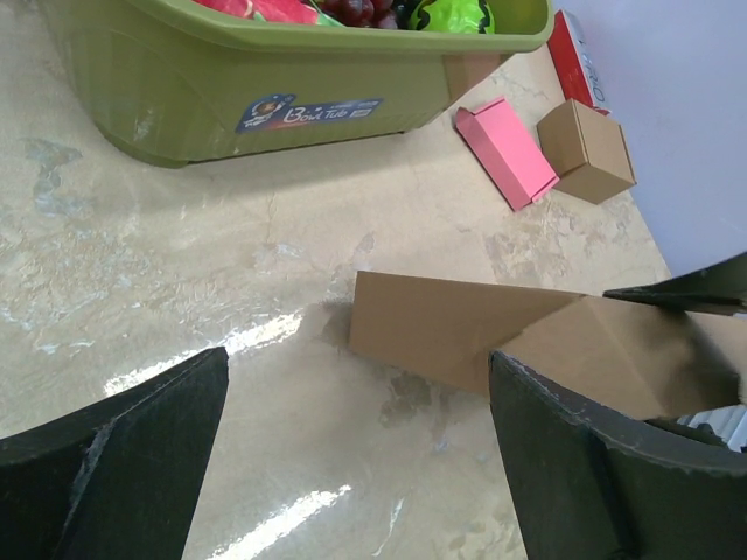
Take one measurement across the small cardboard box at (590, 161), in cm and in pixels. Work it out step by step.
Actual size ≈ 14.6 cm
Endpoints: (568, 102), (604, 199)
Apparent size = √((604 - 568)² + (199 - 102)²) = 103 px
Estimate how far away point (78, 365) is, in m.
0.273
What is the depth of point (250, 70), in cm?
24.4
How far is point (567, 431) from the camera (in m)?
0.087
